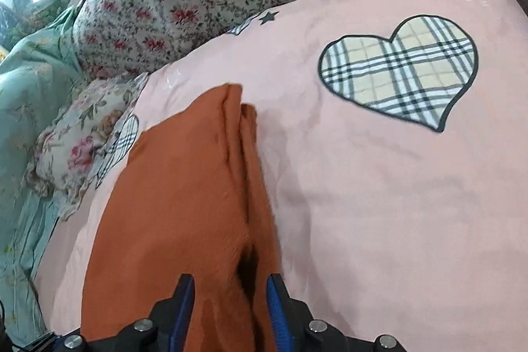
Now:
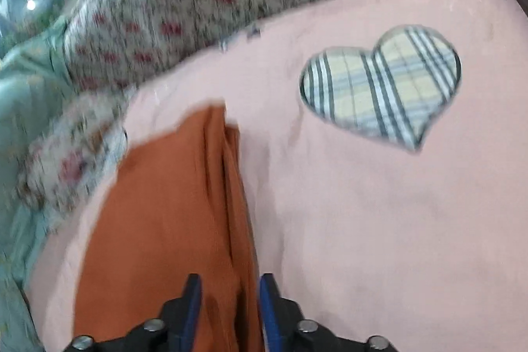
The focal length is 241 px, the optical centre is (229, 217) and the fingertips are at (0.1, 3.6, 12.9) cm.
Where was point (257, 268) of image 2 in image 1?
[278, 249]
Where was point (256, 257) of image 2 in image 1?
[277, 237]
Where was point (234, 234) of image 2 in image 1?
[252, 215]
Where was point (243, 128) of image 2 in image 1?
[262, 110]
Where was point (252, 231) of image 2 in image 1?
[273, 211]
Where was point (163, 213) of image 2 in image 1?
[176, 196]
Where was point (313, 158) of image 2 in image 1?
[336, 139]
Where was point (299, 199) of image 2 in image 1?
[322, 179]
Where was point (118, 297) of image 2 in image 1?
[127, 285]
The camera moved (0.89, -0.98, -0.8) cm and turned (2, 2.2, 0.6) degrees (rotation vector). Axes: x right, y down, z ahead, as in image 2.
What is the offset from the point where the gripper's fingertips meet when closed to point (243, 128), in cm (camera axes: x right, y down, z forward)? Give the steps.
Same point in image 1: (262, 110)
Lens distortion: small
Without the rotation = (262, 110) rotated by (-2, -2.2, -0.6) degrees = (251, 120)
Shift in x = 251 - 243 = 8 px, too small to triangulate
Estimated depth ≈ 26.8 cm
Right of the camera ≈ 1.7 cm
Down from the camera ≈ -10.4 cm
Offset = (right, down, depth) - fingertips = (1.7, -10.4, 26.8) - (0.1, 3.6, 12.9) = (1.6, -14.0, 13.9) cm
Between the fingers? no
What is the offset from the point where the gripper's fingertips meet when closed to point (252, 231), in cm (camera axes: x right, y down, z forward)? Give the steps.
Same point in image 1: (273, 211)
Lens distortion: small
Without the rotation = (273, 211) rotated by (-2, -2.2, -0.6) degrees = (263, 219)
Shift in y = 219 - 231 = -12 px
Pixels from centre = 219 - 217 = 2 px
Depth = (focal length · move down - pixels from centre · move ahead) / shift = (241 · (-0.98) - 2 · (-0.8)) / (-12) = (-236.18 - (-1.6)) / (-12) = -234.58 / (-12) = 19.5 cm
Right of the camera = (x - centre x) · depth / focal length = (252 - 229) · 19.5 / 241 = 1.9 cm
Down from the camera = (y - centre y) · depth / focal length = (231 - 217) · 19.5 / 241 = 1.1 cm
Offset = (right, down, depth) - fingertips = (1.9, 1.1, 19.5) - (0.1, 3.6, 12.9) = (1.8, -2.5, 6.6) cm
Between the fingers? no
